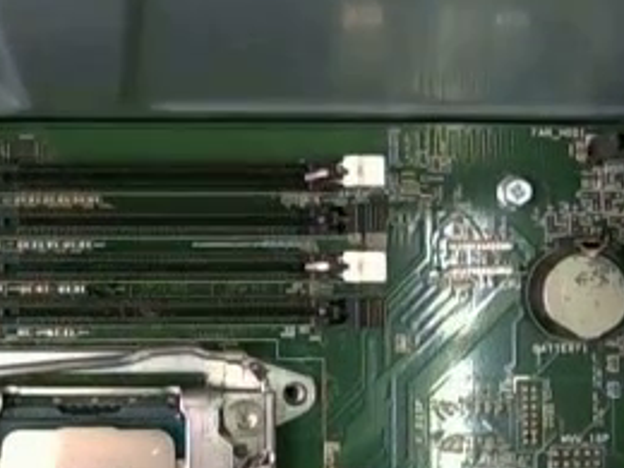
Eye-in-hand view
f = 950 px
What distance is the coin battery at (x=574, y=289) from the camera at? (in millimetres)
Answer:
Approximately 230 millimetres.
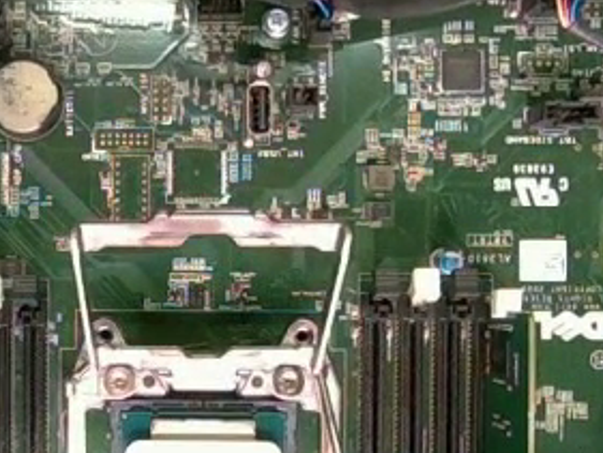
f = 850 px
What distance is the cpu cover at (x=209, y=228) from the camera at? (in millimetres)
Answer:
Approximately 230 millimetres.
